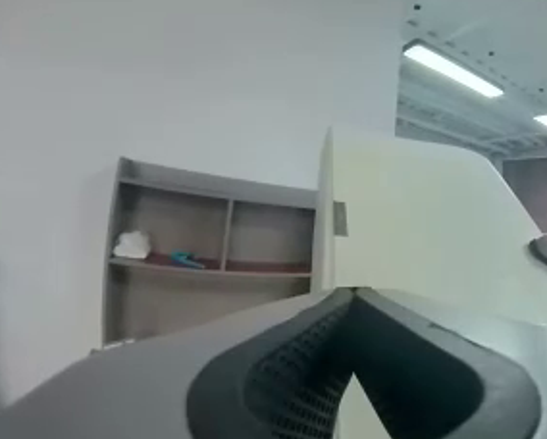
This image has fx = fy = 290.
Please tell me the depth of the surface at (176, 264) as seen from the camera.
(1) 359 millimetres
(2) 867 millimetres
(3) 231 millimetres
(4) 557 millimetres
(2) 867 millimetres
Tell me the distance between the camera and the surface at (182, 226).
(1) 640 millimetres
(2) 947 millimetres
(2) 947 millimetres
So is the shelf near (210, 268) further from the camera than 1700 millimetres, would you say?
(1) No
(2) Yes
(1) No
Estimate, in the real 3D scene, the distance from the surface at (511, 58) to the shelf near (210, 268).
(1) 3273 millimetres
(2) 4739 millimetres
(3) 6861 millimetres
(1) 3273 millimetres
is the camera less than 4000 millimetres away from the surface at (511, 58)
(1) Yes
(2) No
(1) Yes
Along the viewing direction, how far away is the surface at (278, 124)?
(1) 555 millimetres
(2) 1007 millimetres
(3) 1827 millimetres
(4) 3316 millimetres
(2) 1007 millimetres
